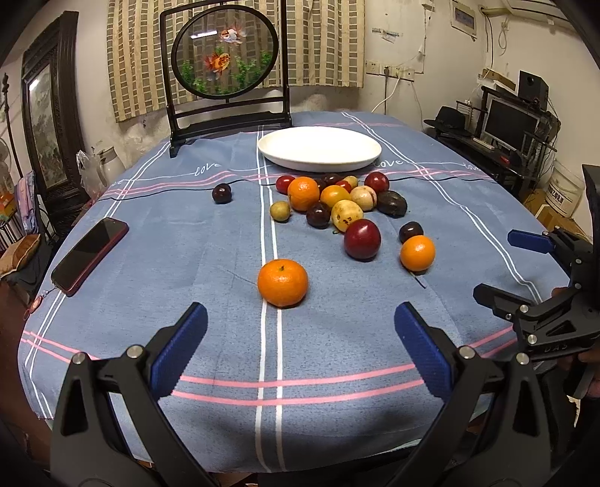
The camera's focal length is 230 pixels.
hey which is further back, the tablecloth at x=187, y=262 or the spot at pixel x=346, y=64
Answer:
The spot at pixel x=346, y=64
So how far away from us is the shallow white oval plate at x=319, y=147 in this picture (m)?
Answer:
0.492 m
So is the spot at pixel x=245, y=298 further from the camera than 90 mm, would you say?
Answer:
Yes
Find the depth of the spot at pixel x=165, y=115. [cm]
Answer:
105.1 cm
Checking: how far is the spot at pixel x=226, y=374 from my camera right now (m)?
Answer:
0.141 m
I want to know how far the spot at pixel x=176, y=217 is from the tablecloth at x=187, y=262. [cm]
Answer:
10.6 cm
